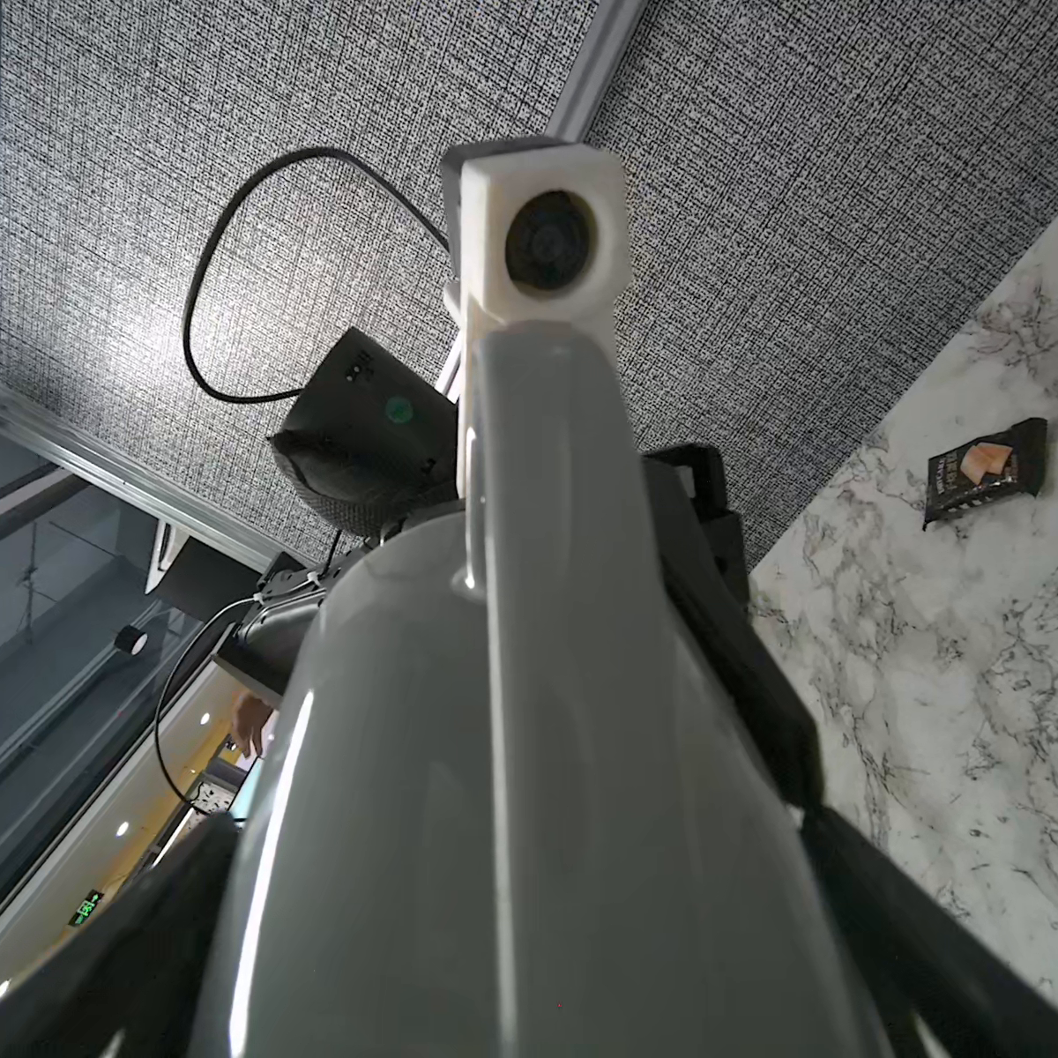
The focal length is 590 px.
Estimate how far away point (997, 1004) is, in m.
0.06
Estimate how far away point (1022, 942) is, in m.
0.28
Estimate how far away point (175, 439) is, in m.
0.81
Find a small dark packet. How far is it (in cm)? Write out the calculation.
Pixel: (997, 468)
Opposite edges: (926, 488), (1045, 452)
Span in the image = sqrt((1045 - 926)^2 + (488 - 452)^2) = 124 px
Physical span ≈ 8.5 cm
Depth = focal length * physical span / span in the image = 590 * 8.5 / 124 = 40.4 cm
